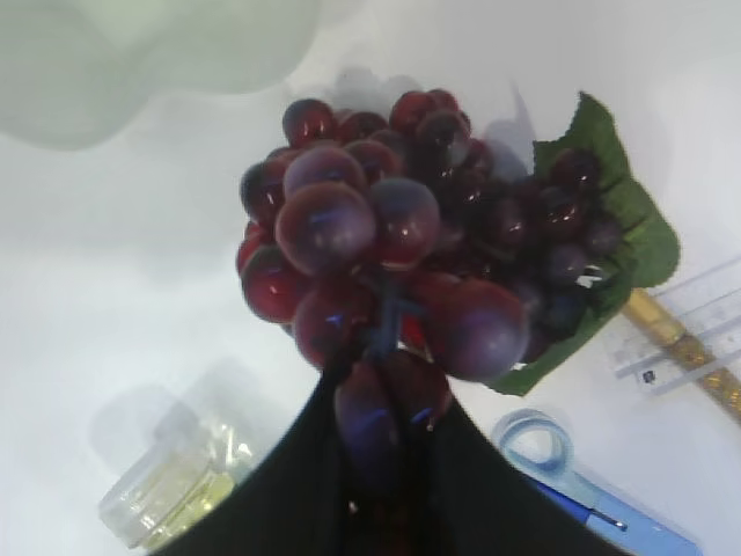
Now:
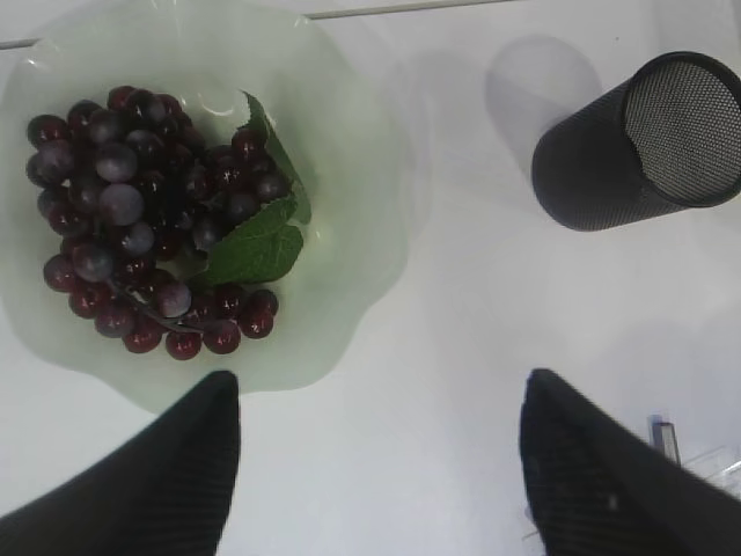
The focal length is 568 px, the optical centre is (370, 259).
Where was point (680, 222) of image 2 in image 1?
out of view
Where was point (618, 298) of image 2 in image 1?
out of view
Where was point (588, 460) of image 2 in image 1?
on the gripper
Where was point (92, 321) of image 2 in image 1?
out of view
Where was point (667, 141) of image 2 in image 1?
out of view
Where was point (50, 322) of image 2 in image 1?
out of view
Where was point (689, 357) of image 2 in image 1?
out of view
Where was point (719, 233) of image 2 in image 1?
out of view
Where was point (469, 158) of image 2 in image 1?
out of view
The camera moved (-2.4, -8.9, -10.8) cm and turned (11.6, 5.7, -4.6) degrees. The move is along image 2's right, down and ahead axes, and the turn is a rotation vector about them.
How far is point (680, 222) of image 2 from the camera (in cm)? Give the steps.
In image 1: out of view, so can't triangulate
Depth ~ 40.9 cm
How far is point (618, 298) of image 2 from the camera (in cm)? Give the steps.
In image 1: out of view, so can't triangulate
Depth ~ 39.4 cm
